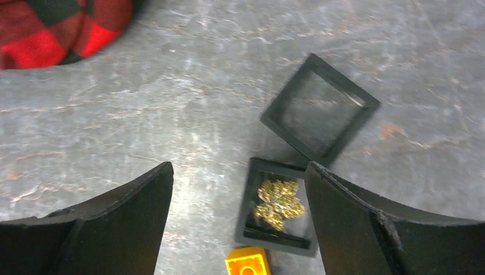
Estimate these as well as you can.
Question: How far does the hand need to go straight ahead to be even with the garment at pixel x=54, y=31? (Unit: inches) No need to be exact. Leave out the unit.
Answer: 5

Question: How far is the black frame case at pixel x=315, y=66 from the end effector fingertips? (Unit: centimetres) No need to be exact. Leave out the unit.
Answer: 12

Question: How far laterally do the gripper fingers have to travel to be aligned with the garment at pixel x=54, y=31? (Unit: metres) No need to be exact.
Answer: left 0.17

